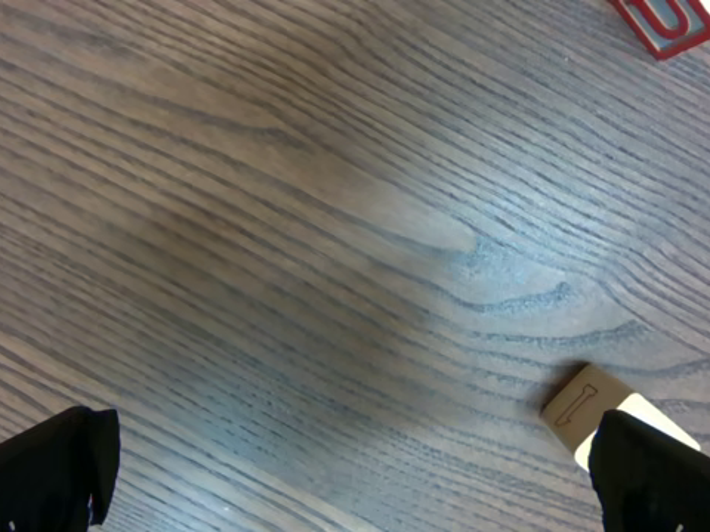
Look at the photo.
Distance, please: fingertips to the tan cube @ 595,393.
11.4 centimetres
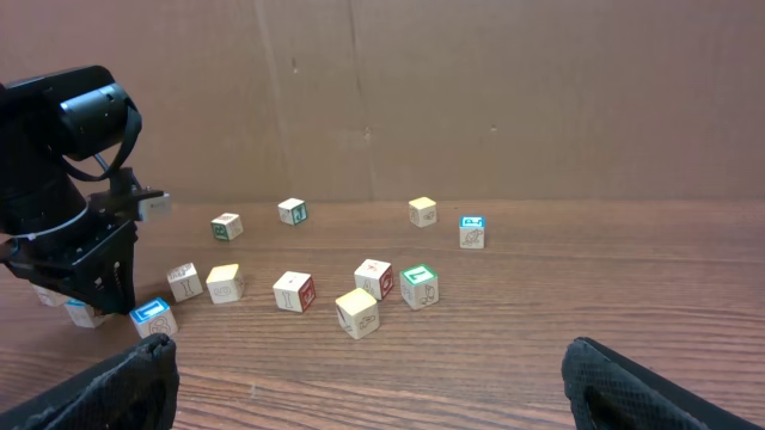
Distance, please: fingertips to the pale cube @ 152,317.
35.9 centimetres
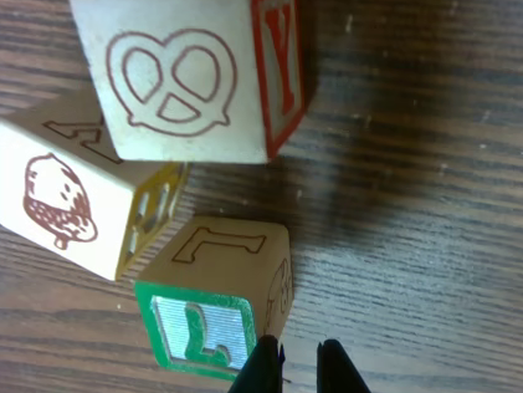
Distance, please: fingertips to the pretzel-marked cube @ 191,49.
7.1 centimetres
